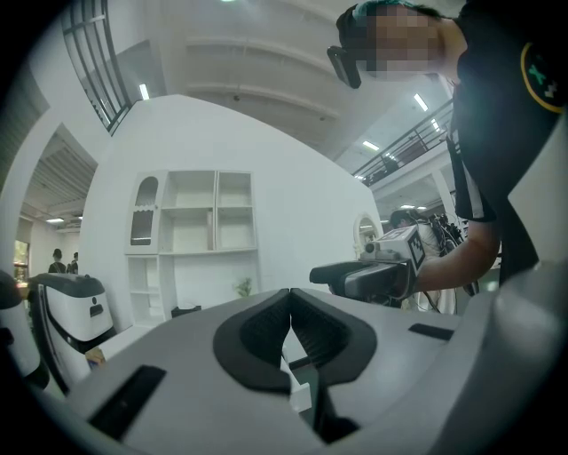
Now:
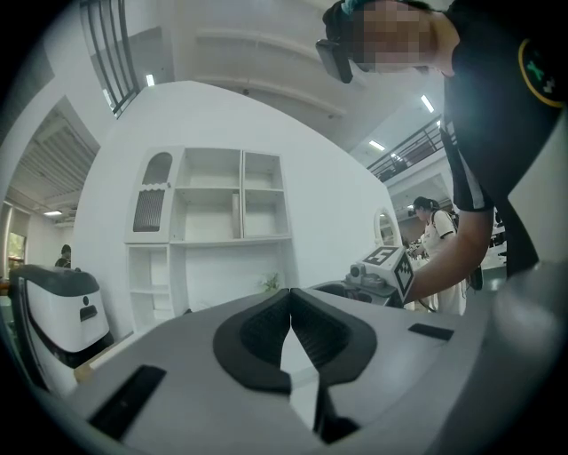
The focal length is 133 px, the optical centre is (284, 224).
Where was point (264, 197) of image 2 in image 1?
[237, 212]
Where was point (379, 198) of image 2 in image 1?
[361, 204]
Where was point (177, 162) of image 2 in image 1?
[162, 185]
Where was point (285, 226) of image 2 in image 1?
[254, 238]
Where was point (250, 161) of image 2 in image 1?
[225, 179]
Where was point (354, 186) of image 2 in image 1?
[334, 193]
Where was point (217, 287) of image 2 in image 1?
[200, 289]
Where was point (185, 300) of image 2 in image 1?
[174, 299]
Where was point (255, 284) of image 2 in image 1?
[231, 287]
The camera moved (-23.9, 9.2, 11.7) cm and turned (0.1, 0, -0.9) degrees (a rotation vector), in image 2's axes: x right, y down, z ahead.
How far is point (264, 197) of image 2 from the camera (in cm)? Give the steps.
In image 1: (237, 212)
Lens distortion: small
With the camera's turn undone = (237, 212) rotated by (-0.1, 0, 0.9) degrees = (237, 211)
Shift in x = 237 − 264 = -27 px
Pixels from centre = 237 − 284 = -47 px
Depth = (focal length × move right − pixels from centre × move ahead) / shift = (133 × (-23.9) − (-47) × 11.7) / (-27) = (-3178.7 − (-549.9)) / (-27) = -2628.8 / (-27) = 97.4 cm
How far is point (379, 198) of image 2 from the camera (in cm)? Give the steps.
In image 1: (361, 204)
Lens distortion: too large to triangulate
Depth ≈ 181.3 cm
